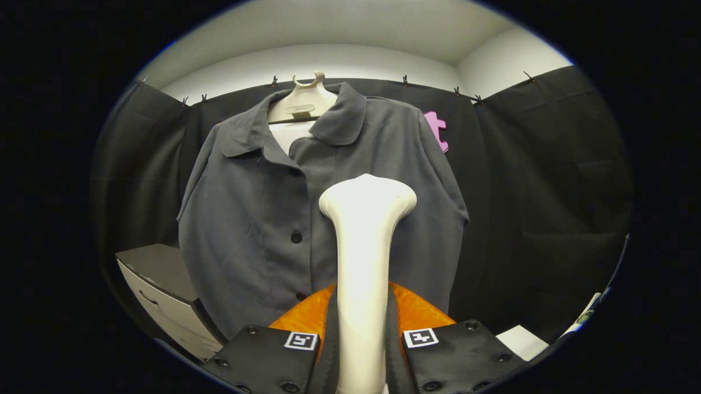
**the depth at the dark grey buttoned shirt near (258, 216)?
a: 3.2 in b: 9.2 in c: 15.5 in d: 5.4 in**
b

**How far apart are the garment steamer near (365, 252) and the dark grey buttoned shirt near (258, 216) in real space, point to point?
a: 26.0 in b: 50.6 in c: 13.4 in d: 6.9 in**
d

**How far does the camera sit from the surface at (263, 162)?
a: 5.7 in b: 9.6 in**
b

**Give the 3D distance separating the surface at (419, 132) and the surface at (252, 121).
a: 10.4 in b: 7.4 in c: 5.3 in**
a

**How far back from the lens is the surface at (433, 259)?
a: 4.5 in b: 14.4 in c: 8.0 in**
c

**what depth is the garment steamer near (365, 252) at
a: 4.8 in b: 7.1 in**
a

